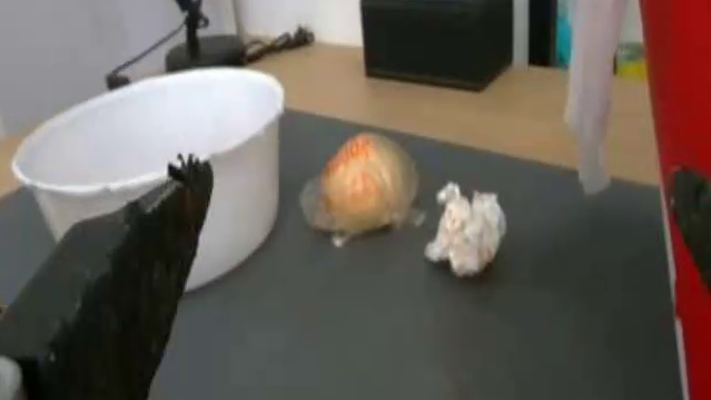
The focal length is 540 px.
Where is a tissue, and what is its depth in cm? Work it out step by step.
Location: (470, 234)
Opposite edges: (455, 274), (477, 192)
Size in the image = √((477 − 455)² + (274 − 192)²) = 85 px
Physical size ≈ 6.8 cm
Distance from the camera = focal length × physical size / size in the image = 540 × 6.8 / 85 = 43.2 cm
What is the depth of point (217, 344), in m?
0.402
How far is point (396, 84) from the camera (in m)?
0.816
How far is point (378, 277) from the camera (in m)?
0.444
